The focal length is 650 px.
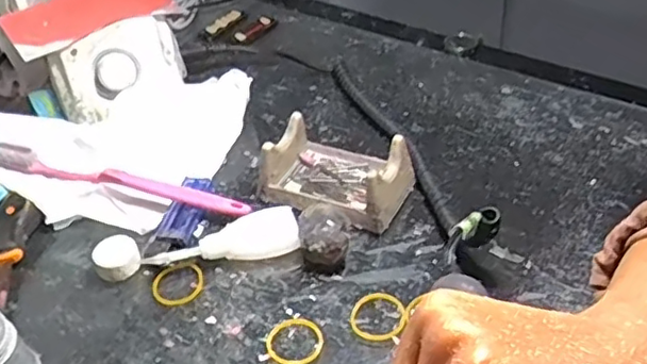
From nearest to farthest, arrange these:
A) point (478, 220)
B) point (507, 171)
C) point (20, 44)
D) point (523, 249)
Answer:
point (478, 220) → point (523, 249) → point (507, 171) → point (20, 44)

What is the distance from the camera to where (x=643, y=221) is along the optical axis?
0.301m

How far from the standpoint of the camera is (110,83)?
51.9 cm

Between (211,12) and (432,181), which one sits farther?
(211,12)

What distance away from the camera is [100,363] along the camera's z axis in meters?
0.378

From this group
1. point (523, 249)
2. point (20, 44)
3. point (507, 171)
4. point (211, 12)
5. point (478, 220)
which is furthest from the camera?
point (211, 12)

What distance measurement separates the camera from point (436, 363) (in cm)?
17.4

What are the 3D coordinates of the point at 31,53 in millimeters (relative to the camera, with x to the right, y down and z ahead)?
(-232, -102, 520)

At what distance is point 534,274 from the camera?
40.3 cm

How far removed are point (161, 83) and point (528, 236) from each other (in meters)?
0.315

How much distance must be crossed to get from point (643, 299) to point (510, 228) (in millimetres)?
204

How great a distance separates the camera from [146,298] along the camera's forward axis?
1.355 feet

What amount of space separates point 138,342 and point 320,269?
0.389 feet

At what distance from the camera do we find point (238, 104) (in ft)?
1.722

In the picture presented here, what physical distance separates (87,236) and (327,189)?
17.0cm

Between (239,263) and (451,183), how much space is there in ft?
0.534

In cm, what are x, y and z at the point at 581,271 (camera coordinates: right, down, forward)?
(15.8, 5.5, 40.2)

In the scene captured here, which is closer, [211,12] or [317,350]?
[317,350]

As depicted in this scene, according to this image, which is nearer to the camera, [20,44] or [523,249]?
[523,249]

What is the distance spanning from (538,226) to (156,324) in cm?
25.4

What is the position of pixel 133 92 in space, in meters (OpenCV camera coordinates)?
(-0.153, -0.072, 0.526)

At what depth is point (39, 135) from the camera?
49.8 centimetres

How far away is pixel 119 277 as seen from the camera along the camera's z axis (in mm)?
421
